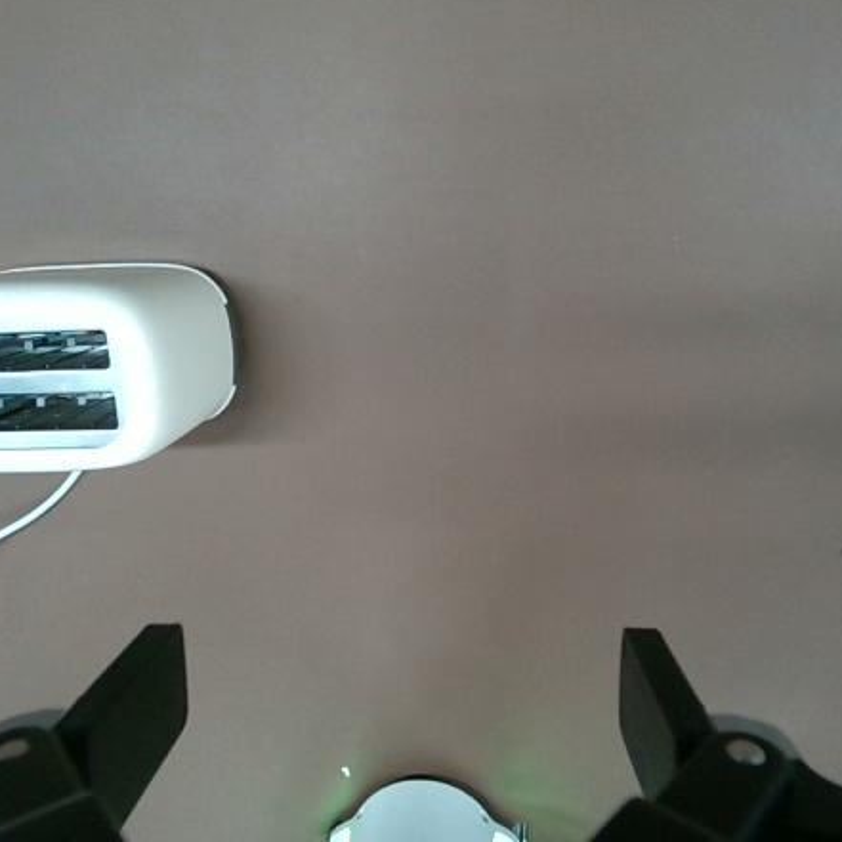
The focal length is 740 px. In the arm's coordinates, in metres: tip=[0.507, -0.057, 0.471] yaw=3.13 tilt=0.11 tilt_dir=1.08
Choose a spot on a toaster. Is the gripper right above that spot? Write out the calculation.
Toaster: at (33, 375)
Spot straight below the gripper: (465, 360)
Error right in the image ≈ -0.292 m
Error up in the image ≈ 0.016 m (as if seen from straight overhead; perspective puts the point's pixel below the landing spot)
Image right, in the arm's axes = (cos(yaw), sin(yaw)) = (cos(3.13), sin(3.13)) = (-1.000, 0.012)
Image up, in the arm's axes = (-sin(yaw), cos(yaw)) = (-0.012, -1.000)
Move = error right · image right + error up · image up = -0.292 · (-1.000, 0.012) + 0.016 · (-0.012, -1.000) = (0.292, -0.020) m
New position = tip + move = (0.507, -0.057) + (0.292, -0.020) = (0.799, -0.077) m
Distance to move = √(0.292² + (-0.020)²) = 0.293 m
Lined up (within 0.02 m)? 0.293 ≥ 0.02, so no
